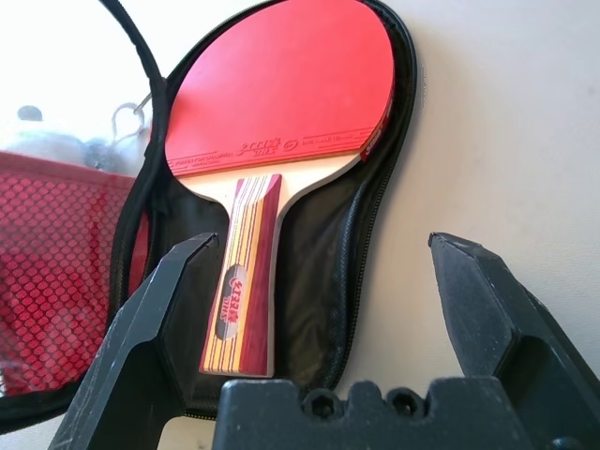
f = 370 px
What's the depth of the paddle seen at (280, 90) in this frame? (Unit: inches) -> Seen from the camera, the paddle seen at (280, 90) lies at a depth of 8.9 inches.
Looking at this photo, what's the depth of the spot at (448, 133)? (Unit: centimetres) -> The estimated depth of the spot at (448, 133) from the camera is 18.2 centimetres.
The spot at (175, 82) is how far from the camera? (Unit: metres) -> From the lens, the spot at (175, 82) is about 0.276 metres away.
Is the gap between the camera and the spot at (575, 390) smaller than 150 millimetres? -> yes
